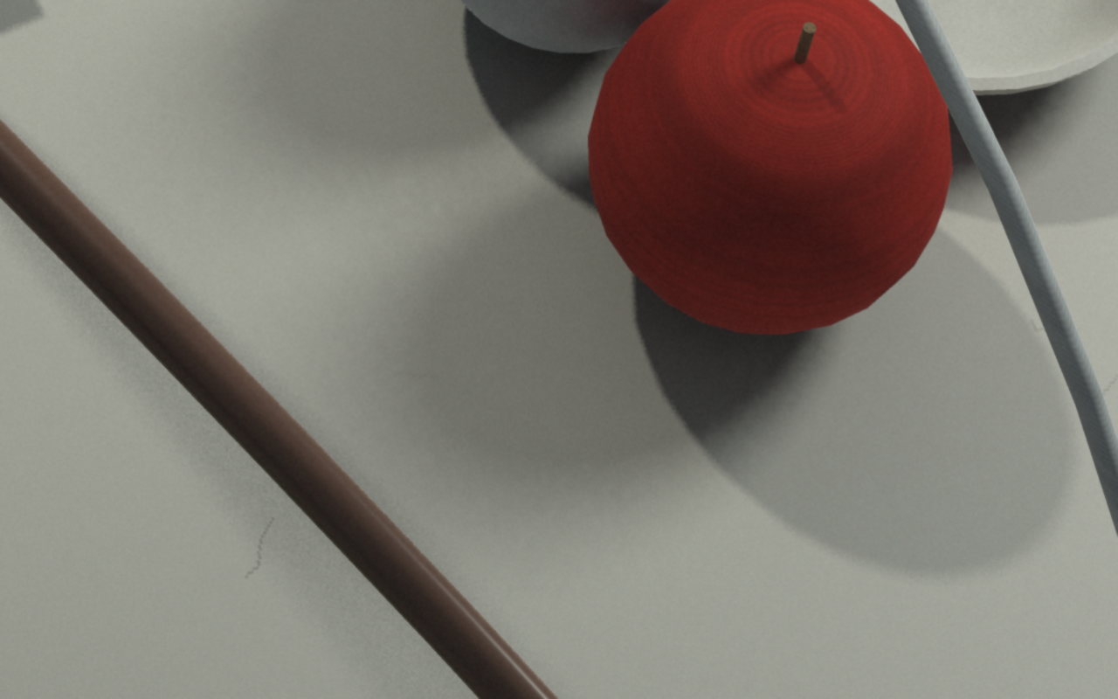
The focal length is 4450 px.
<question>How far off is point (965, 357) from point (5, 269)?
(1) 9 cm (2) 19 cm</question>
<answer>2</answer>
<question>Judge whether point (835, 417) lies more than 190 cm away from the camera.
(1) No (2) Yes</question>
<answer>1</answer>
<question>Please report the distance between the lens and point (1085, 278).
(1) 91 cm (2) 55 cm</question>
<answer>1</answer>
